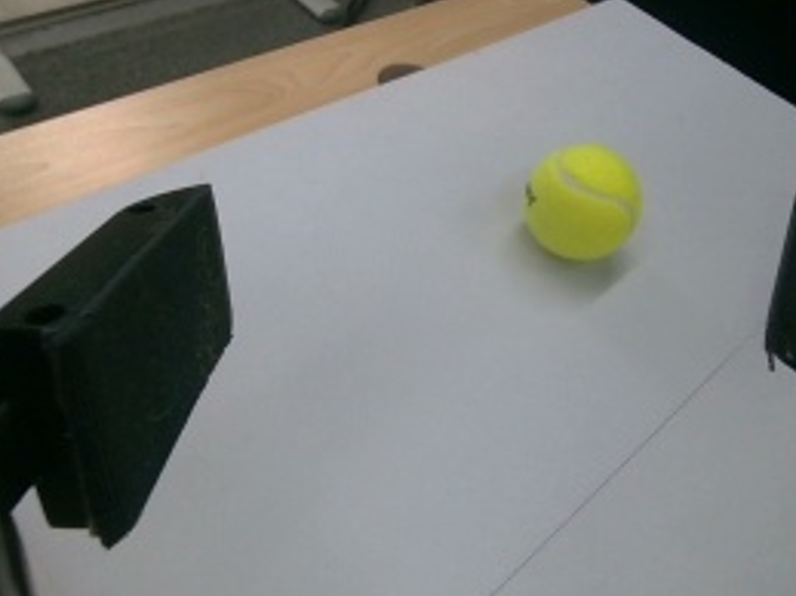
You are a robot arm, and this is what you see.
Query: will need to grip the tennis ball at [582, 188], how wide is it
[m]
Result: Around 0.06 m across.
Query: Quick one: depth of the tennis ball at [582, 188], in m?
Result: About 0.36 m from the camera.
